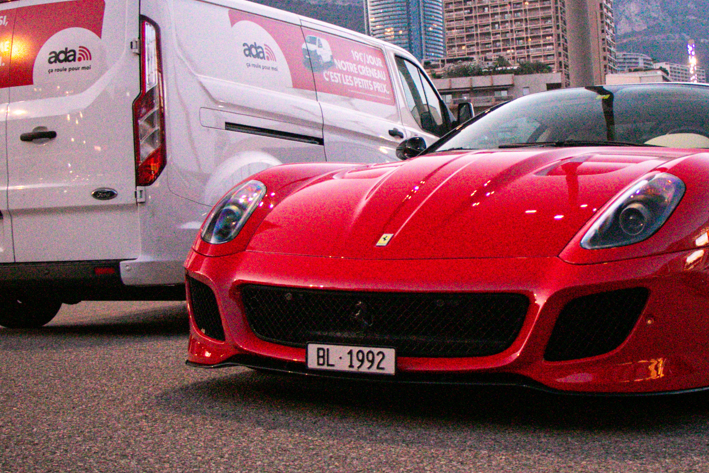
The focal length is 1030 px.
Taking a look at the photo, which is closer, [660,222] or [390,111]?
[660,222]

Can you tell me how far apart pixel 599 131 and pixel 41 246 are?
131 inches

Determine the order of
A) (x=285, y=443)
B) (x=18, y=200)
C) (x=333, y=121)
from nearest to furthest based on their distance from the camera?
(x=285, y=443), (x=18, y=200), (x=333, y=121)

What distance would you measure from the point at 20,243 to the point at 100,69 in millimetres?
1103

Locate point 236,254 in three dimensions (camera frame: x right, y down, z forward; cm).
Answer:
(-41, 6, 369)

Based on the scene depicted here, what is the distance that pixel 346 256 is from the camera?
336 centimetres

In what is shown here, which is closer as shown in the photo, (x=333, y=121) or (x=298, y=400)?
(x=298, y=400)

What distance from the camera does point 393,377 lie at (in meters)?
3.16

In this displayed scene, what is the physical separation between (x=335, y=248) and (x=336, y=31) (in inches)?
179

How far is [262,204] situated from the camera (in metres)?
3.92

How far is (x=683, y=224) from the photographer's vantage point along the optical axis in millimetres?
3134

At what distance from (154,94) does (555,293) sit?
3.48m

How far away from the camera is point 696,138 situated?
4286 mm

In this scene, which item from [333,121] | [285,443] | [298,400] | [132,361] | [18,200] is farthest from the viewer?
[333,121]

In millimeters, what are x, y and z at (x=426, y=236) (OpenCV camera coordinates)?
(234, 0, 3305)

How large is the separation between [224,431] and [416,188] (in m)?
1.08

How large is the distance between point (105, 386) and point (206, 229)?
73 cm

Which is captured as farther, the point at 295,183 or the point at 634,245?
the point at 295,183

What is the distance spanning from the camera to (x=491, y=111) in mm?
5024

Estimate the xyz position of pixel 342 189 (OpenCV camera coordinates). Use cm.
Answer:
(-4, -17, 387)

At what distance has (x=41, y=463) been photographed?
2.86 m

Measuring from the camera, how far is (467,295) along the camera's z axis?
3.08m

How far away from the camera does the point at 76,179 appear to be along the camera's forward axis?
5989 millimetres
